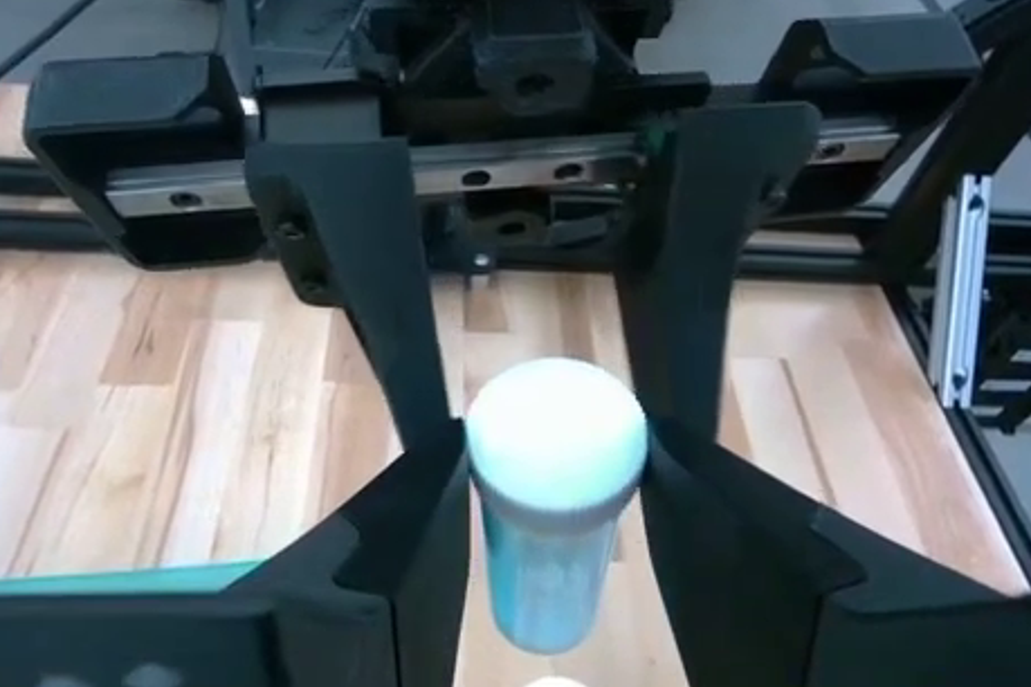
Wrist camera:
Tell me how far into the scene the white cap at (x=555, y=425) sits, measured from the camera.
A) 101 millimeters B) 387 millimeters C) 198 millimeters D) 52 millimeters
A)
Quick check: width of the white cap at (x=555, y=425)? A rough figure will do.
25 millimeters
